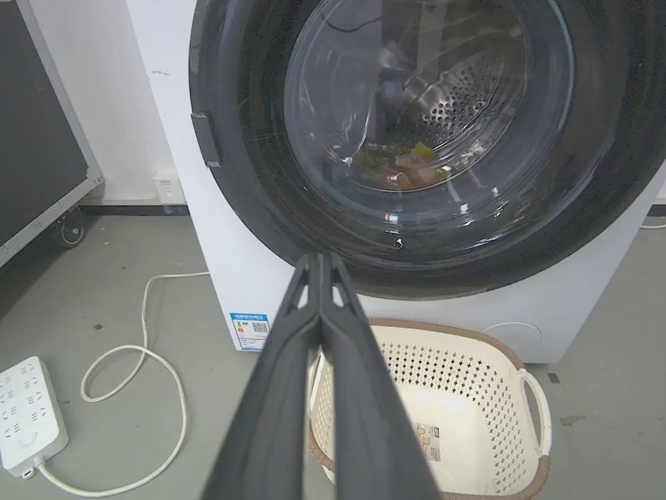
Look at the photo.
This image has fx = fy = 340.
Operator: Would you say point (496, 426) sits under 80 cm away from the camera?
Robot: Yes.
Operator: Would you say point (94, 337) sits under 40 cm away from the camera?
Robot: No.
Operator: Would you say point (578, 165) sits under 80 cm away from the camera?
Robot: Yes.
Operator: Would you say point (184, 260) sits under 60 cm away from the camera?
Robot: No.
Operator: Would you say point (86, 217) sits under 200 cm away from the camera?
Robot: Yes.
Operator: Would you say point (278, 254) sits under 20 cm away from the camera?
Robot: No.
